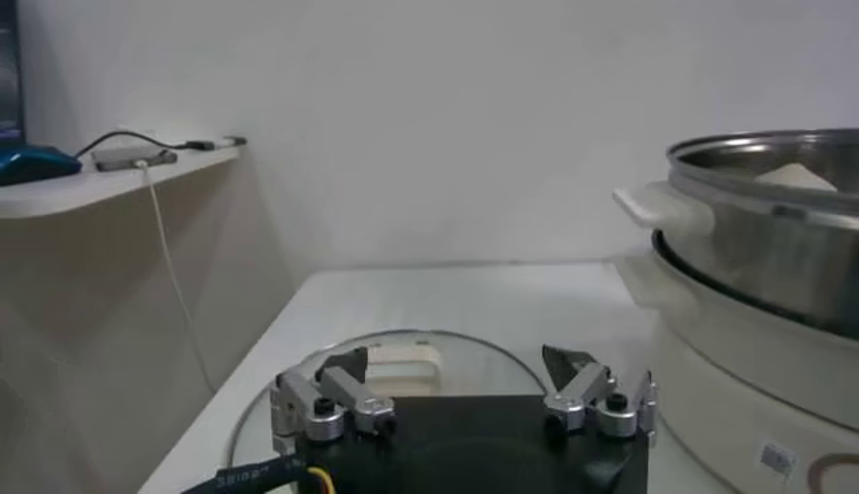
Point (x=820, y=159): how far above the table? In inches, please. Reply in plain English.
Measured up from the table, point (x=820, y=159) is at 7.8 inches.

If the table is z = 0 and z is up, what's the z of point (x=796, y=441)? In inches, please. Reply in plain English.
Measured up from the table, point (x=796, y=441) is at 3.1 inches.

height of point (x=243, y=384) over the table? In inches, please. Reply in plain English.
Measured up from the table, point (x=243, y=384) is at 0.0 inches.

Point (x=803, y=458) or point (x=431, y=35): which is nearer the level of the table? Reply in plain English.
Of point (x=803, y=458) and point (x=431, y=35), point (x=803, y=458) is lower.

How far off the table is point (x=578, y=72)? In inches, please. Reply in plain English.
Point (x=578, y=72) is 11.2 inches above the table.

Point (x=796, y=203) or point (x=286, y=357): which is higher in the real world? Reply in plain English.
The one that's higher is point (x=796, y=203).

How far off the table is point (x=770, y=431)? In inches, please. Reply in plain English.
Relative to the table, the height of point (x=770, y=431) is 3.0 inches.

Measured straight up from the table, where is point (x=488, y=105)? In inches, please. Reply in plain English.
Relative to the table, the height of point (x=488, y=105) is 9.7 inches.

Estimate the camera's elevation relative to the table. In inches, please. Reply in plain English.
The camera is 11.3 inches above the table.

